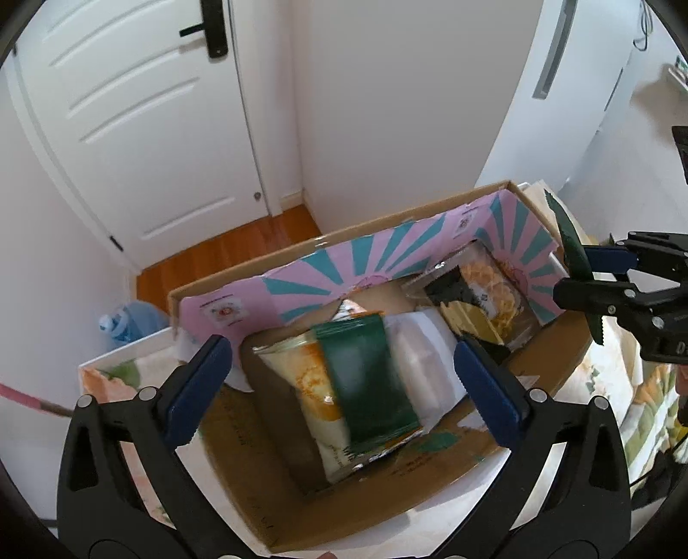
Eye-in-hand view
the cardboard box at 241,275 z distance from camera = 15.8cm.
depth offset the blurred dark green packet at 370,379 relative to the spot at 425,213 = -2.8cm.
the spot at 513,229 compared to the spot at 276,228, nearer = The spot at 513,229.
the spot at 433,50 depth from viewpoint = 26.2cm.
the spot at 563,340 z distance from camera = 16.0cm.
